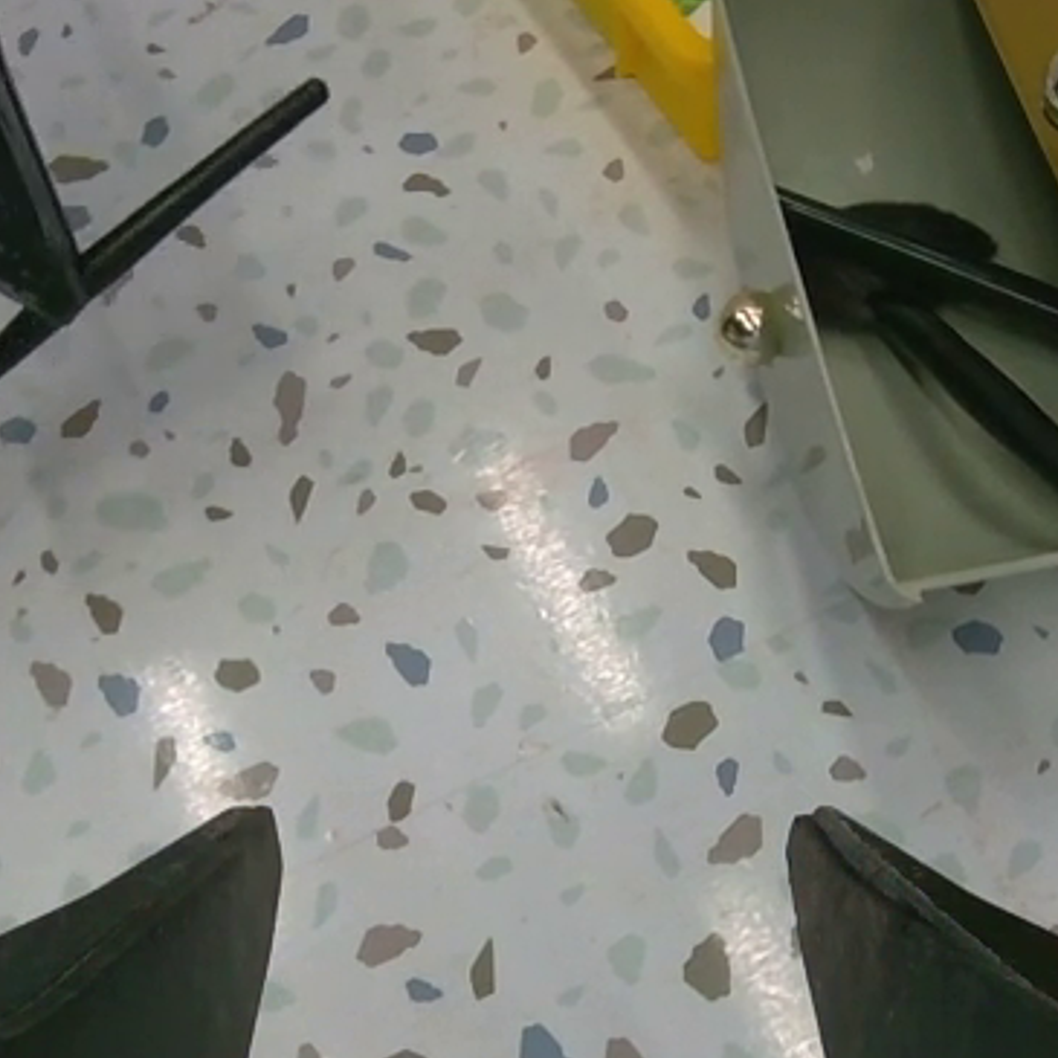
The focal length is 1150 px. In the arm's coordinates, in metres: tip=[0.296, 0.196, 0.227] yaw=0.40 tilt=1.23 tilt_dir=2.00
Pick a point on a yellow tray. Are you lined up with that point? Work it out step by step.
Yellow tray: pixel (662, 50)
Spot straight below the gripper: (602, 1000)
Gap right in the picture: about 0.031 m
Gap up in the picture: about 0.312 m
Picture right, in the arm's axes = (cos(yaw), sin(yaw)) = (cos(0.40), sin(0.40)) = (0.921, 0.389)
Picture up, in the arm's axes = (-sin(yaw), cos(yaw)) = (-0.389, 0.921)
Move = gap right * picture right + gap up * picture up = 0.031 * (0.921, 0.389) + 0.312 * (-0.389, 0.921) = (-0.093, 0.299) m
Goal = tip + move = (0.296, 0.196) + (-0.093, 0.299) = (0.203, 0.495) m
Length of the move = sqrt((-0.093)^2 + 0.299^2) = 0.313 m
Lined up (within 0.02 m)? 0.313 >= 0.02, so no
